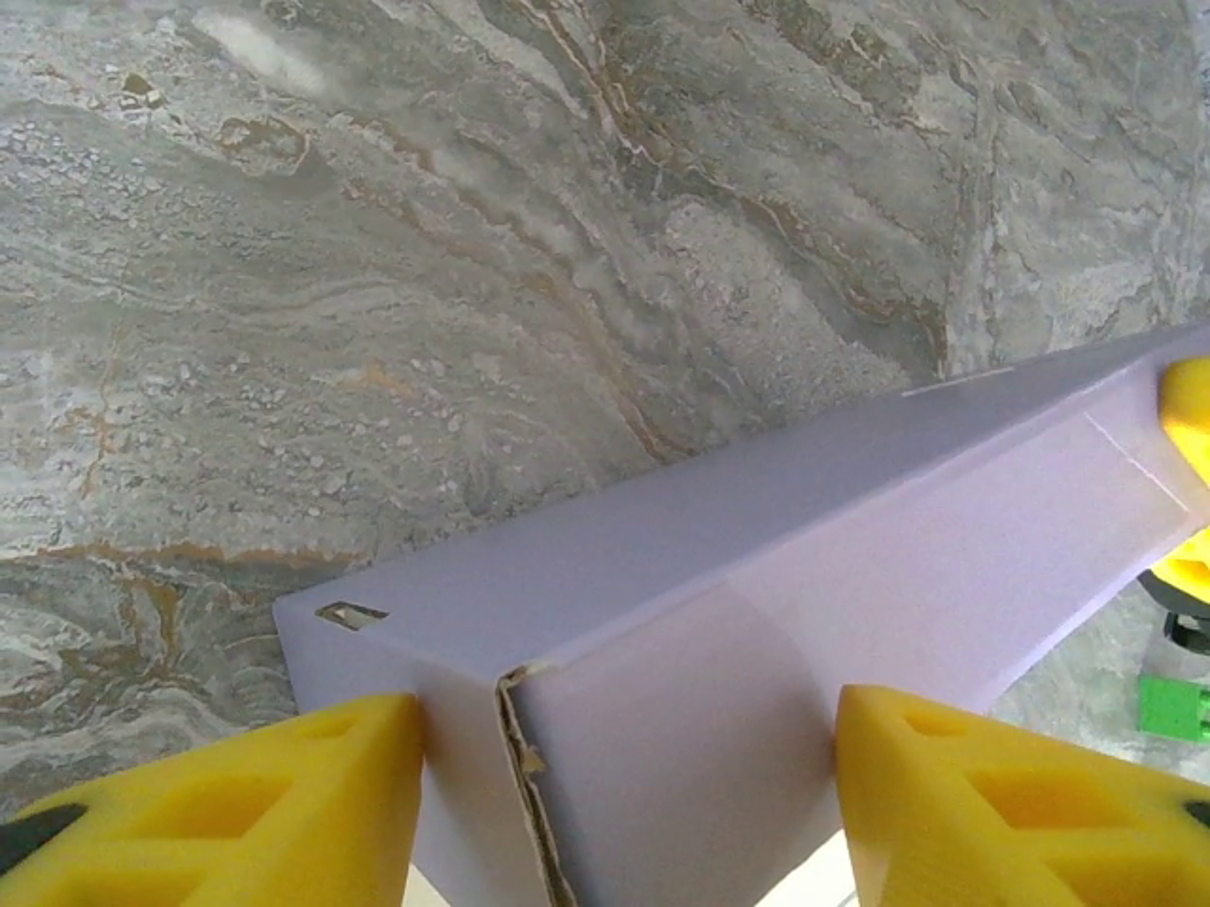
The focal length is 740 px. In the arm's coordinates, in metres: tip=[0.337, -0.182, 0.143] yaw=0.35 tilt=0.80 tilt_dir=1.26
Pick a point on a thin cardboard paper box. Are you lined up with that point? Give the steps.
Thin cardboard paper box: pixel (628, 656)
Where the gripper would land if lowered vertically: (624, 733)
Gap right in the image: about -0.007 m
Gap up in the image: about 0.011 m
Image right, in the arm's axes = (cos(yaw), sin(yaw)) = (cos(0.35), sin(0.35)) = (0.939, 0.343)
Image up, in the arm's axes = (-sin(yaw), cos(yaw)) = (-0.343, 0.939)
Move = gap right * image right + gap up * image up = -0.007 * (0.939, 0.343) + 0.011 * (-0.343, 0.939) = (-0.010, 0.008) m
New position = tip + move = (0.337, -0.182) + (-0.010, 0.008) = (0.327, -0.174) m
Distance to move = sqrt((-0.010)^2 + 0.008^2) = 0.013 m
Lined up (within 0.02 m)? 0.013 < 0.02, so yes
